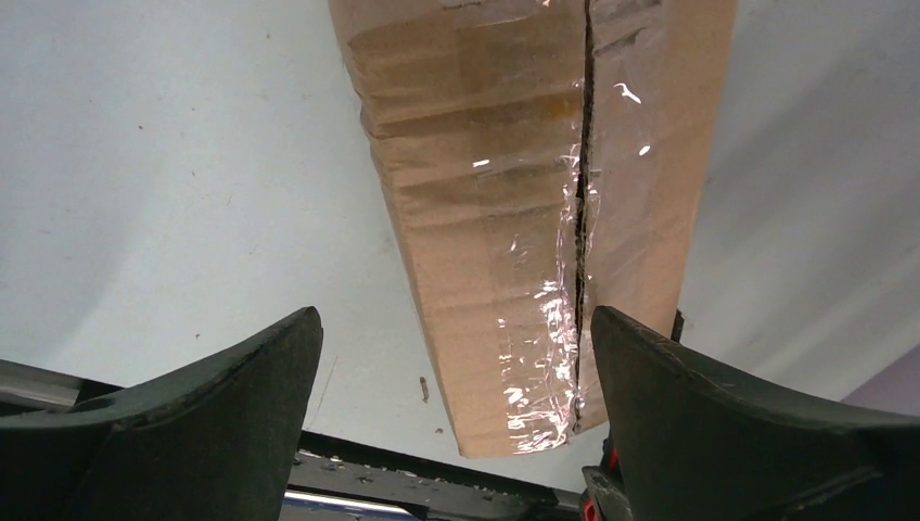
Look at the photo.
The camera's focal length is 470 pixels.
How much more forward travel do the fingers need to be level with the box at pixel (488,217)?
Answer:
Along the tool axis, the box at pixel (488,217) sits beyond the tool tip by 1.5 centimeters.
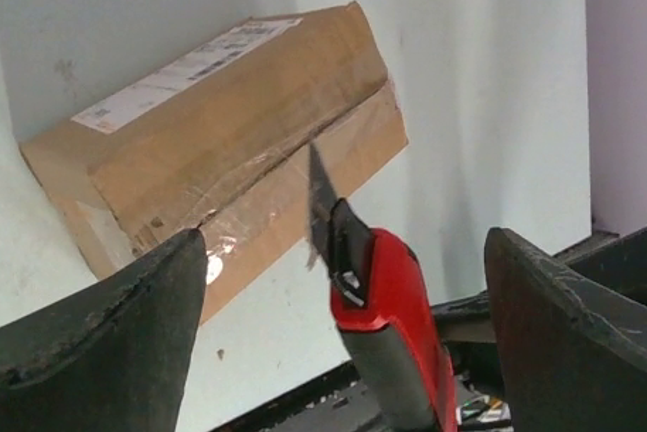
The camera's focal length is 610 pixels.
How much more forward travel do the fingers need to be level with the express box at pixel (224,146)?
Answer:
Along the tool axis, the express box at pixel (224,146) sits beyond the tool tip by 11.3 centimeters.
